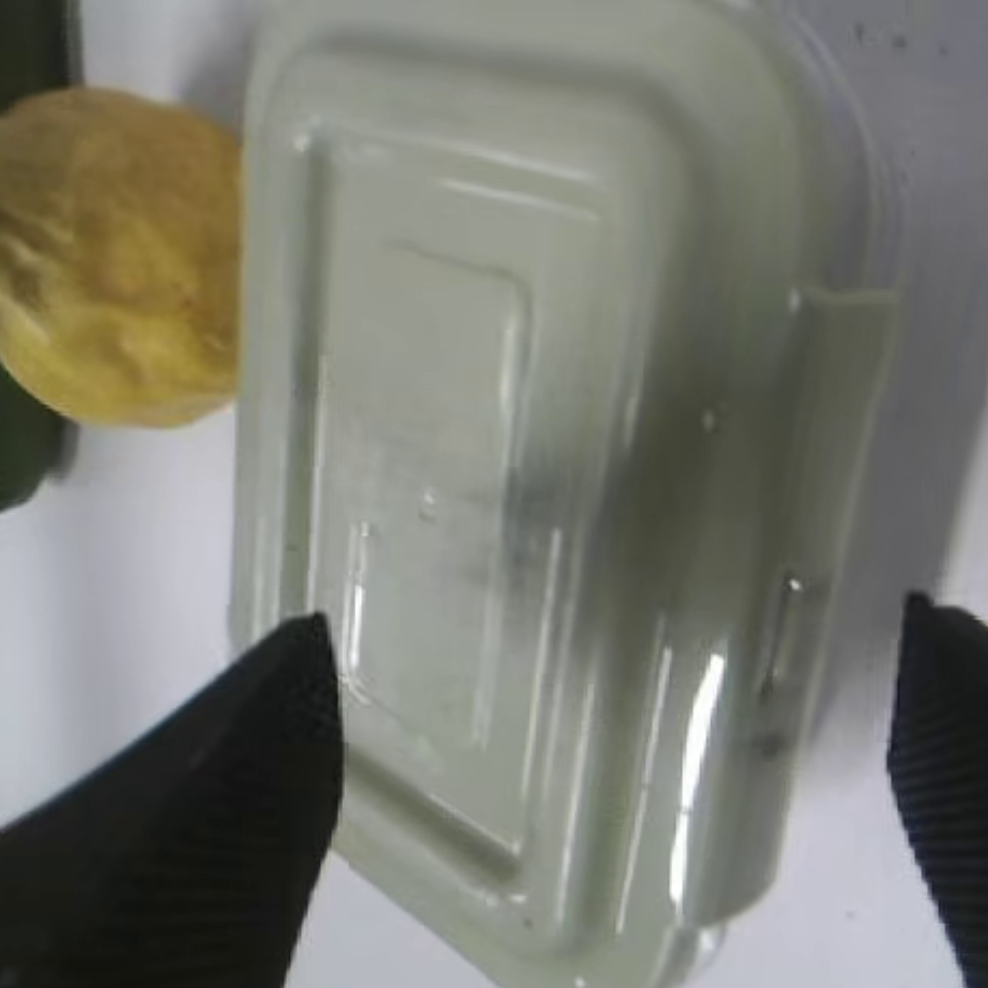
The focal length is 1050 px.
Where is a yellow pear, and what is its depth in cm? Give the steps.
Location: (91, 201)
Edge pixels: (88, 89), (88, 420)
Apparent size = 420 - 89 = 331 px
True size ≈ 6.9 cm
Depth = focal length · true size / apparent size = 1050 · 6.9 / 331 = 21.9 cm
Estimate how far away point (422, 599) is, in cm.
15.5
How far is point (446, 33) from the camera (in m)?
0.134
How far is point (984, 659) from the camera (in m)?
0.103
